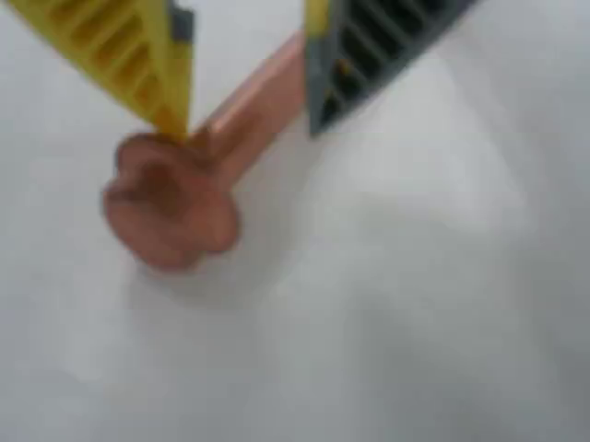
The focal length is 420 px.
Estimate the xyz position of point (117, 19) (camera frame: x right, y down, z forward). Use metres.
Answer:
(-0.029, -0.034, 0.073)

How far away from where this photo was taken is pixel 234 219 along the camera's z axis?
12.9 centimetres

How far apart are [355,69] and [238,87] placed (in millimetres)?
52

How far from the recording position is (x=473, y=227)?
0.140 metres

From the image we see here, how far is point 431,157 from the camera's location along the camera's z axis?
0.434 ft

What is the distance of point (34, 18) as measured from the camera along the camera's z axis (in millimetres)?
69

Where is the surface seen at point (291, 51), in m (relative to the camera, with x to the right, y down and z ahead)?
(0.002, -0.047, 0.120)

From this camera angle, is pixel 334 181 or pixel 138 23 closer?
pixel 138 23

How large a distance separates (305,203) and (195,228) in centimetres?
4.0

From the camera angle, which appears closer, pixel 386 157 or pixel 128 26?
pixel 128 26

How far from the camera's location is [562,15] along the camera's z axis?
0.112 m

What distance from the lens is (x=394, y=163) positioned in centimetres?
13.5

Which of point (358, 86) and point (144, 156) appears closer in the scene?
point (358, 86)

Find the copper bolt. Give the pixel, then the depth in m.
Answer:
[171,211], 0.120 m

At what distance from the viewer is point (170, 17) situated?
0.079 metres

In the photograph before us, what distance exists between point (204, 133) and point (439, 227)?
83 mm

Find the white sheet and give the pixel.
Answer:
(443, 305)

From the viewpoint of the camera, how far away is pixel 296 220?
148mm
